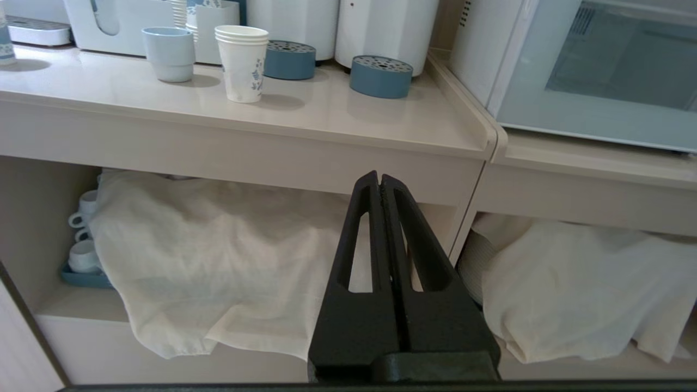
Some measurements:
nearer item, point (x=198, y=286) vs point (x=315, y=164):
point (x=315, y=164)
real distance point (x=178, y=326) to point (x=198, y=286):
9cm
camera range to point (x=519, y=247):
74cm
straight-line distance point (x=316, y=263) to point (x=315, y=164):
29cm
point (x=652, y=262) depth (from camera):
76cm
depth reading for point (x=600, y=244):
74cm
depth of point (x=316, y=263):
75cm
